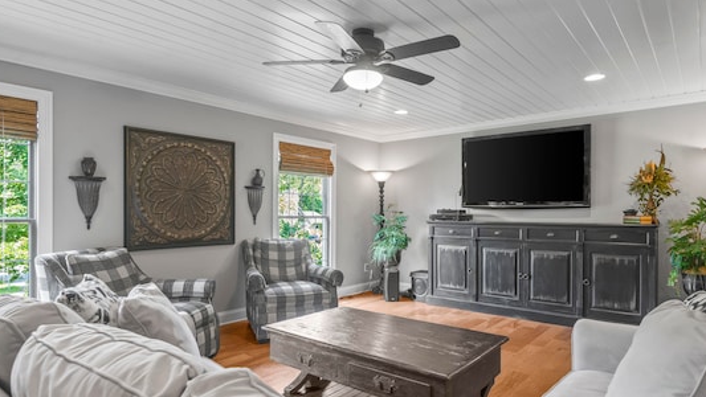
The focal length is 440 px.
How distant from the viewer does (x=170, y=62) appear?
11.4 feet

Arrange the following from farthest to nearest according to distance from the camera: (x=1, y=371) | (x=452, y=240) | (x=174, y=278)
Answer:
(x=452, y=240)
(x=174, y=278)
(x=1, y=371)

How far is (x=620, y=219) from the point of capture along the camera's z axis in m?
4.62

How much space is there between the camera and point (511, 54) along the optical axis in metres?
3.21

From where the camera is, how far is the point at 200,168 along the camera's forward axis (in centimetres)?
433

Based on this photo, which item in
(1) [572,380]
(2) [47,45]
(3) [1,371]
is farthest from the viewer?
(2) [47,45]

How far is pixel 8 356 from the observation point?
1.08 metres

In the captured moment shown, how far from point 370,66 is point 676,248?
317cm

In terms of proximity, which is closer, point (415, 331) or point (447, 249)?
point (415, 331)

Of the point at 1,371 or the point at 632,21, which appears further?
the point at 632,21

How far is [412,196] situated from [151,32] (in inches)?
163

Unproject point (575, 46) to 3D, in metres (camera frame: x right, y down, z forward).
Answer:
(1.55, -1.05, 3.04)

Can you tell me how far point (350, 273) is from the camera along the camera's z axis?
6.07 meters

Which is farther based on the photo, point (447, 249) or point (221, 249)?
point (447, 249)

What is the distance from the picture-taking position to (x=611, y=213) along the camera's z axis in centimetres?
468

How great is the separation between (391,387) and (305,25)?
2.13 m

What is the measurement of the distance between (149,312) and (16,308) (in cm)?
37

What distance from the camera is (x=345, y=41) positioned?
253 centimetres

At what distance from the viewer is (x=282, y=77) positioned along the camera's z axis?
377 cm

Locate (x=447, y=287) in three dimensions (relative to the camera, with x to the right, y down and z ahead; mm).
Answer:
(1153, 1095, 5292)

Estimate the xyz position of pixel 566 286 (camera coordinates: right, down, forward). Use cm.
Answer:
(222, 92, 446)

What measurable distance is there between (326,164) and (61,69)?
2.95m

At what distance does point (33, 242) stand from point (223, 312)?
69.3 inches
